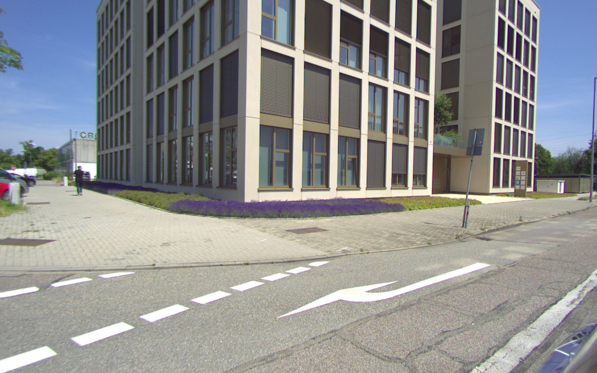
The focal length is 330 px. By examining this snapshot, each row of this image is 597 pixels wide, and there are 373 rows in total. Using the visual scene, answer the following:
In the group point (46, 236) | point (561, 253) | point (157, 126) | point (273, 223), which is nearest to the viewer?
point (561, 253)

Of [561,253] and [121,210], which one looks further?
[121,210]

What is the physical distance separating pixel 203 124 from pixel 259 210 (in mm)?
9091

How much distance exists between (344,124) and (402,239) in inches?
450

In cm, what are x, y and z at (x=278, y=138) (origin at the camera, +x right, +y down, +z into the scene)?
(-106, -239, 1715)

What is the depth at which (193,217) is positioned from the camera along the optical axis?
11.8 meters

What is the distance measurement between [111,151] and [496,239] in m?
39.7

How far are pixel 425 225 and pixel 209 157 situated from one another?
12.2m

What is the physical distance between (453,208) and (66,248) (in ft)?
57.9

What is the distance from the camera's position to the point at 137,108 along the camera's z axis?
31.4 metres

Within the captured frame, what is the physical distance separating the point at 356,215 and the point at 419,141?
13.6 meters

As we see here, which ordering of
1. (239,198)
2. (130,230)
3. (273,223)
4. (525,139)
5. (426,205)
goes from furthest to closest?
(525,139), (426,205), (239,198), (273,223), (130,230)

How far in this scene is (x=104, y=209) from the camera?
543 inches

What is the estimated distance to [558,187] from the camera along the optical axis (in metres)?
45.2

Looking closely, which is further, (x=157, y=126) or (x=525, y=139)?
(x=525, y=139)

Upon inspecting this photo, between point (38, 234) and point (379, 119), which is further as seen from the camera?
point (379, 119)

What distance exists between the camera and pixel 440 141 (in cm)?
3231

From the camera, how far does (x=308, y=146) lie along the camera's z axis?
1854 centimetres

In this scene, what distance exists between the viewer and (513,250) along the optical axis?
799 cm

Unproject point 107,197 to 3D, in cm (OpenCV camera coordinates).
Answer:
(-1137, 65, 1984)

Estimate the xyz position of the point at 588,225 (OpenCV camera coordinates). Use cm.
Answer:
(1139, 145, 1307)

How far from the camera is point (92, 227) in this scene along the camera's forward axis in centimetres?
945

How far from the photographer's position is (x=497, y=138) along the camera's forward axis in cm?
3480
